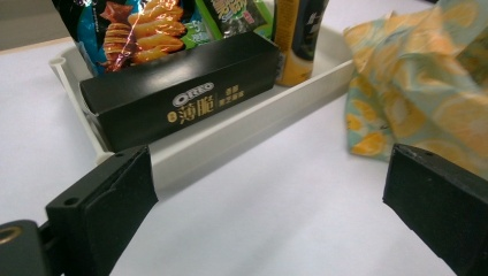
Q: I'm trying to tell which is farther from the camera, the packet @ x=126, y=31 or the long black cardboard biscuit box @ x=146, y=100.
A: The packet.
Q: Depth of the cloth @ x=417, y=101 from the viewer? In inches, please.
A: 7.4 in.
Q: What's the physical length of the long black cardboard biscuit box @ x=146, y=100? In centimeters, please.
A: 18.8 cm.
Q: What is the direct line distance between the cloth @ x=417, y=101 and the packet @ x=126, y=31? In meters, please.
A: 0.260 m.
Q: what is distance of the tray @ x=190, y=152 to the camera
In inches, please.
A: 7.9 in.
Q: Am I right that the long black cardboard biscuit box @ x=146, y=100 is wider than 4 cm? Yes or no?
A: Yes.
